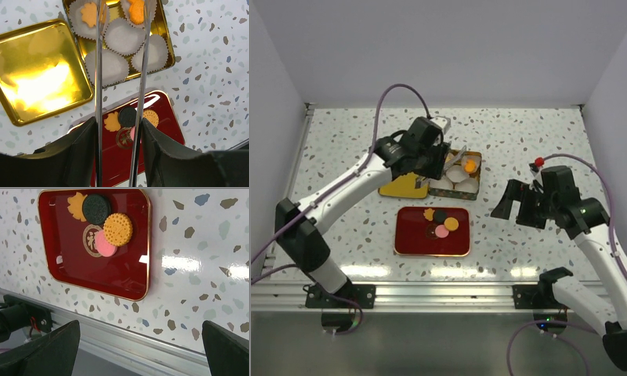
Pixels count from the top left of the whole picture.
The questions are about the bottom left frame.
Seen from the camera, pixel (x=197, y=290) lies at a depth of twenty-nine centimetres.
Of the red tray located at (x=74, y=270) and pixel (x=231, y=219), the one in front from the camera's view is pixel (x=231, y=219).
The distance separating pixel (x=144, y=321) and the red tray located at (x=74, y=270) is roughly eighteen centimetres.
From the camera's viewpoint, the closer of pixel (x=232, y=348) and pixel (x=135, y=328) is pixel (x=232, y=348).
From the look of it, pixel (x=144, y=321) is thirty-seven centimetres from the camera.
In this image, the depth of pixel (x=221, y=371) is roughly eleven centimetres.
The distance from the camera to pixel (x=135, y=272) comes out to thirty-five centimetres.
distance from pixel (x=197, y=290) to pixel (x=135, y=328) is roughly fourteen centimetres
